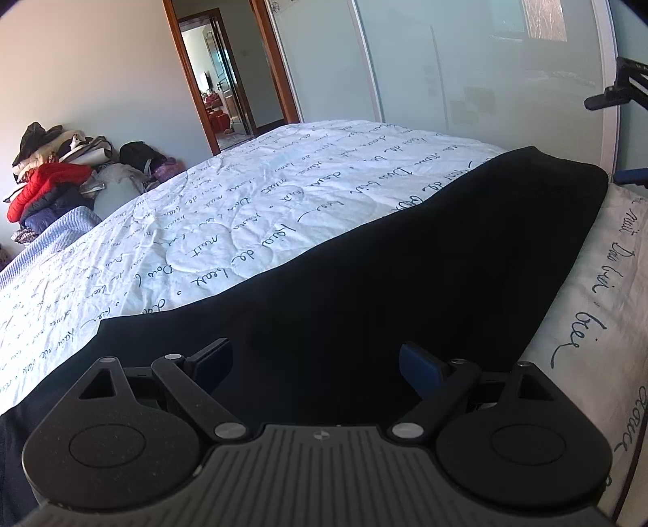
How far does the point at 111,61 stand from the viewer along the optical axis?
5.031 ft

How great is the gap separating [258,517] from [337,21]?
1.195 meters

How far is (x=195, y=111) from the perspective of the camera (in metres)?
2.133

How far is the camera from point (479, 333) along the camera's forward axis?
0.506 ft

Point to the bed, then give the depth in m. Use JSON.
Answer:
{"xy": [251, 211], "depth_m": 0.365}

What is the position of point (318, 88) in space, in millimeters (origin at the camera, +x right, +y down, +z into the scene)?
(-8, -836, 1188)

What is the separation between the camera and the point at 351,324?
0.180m

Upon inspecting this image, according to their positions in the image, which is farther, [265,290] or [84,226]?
[84,226]

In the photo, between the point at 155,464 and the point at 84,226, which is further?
the point at 84,226

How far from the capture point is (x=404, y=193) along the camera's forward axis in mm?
303

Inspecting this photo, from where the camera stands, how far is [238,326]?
0.201 m

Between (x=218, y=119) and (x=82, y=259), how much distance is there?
400.2 cm

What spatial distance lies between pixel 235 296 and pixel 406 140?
0.355 metres

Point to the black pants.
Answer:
[405,276]

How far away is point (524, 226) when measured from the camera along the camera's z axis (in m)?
0.201

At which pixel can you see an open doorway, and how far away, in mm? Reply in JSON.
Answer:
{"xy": [221, 106], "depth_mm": 3661}

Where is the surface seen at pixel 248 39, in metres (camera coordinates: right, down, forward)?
(-0.927, -3.013, 2.976)

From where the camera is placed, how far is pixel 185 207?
0.455m

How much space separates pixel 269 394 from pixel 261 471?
0.377ft

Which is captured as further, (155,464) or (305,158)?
(305,158)
